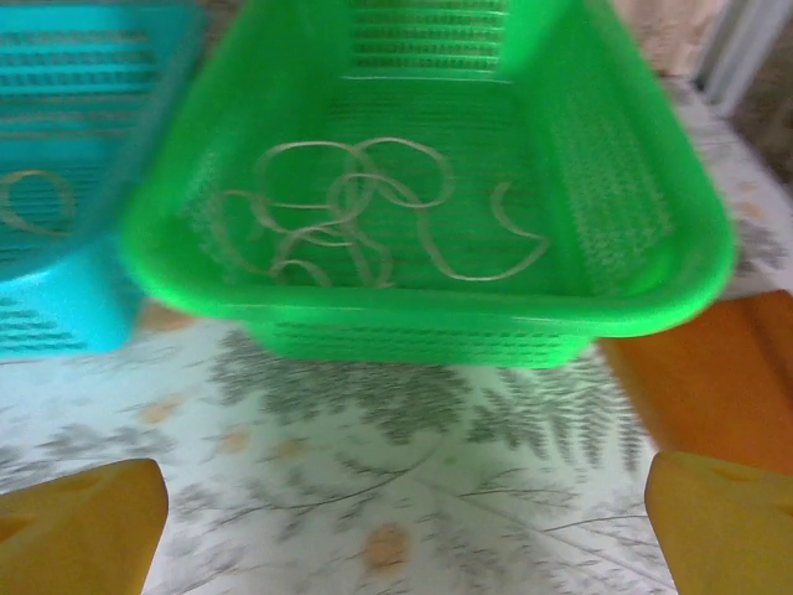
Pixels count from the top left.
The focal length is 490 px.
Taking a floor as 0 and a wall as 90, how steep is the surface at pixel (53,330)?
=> About 77°
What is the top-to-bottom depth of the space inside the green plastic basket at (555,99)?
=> About 9 centimetres
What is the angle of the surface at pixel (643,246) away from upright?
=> About 13°
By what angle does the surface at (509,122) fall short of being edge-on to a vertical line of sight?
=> About 89°
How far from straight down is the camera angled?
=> About 38°
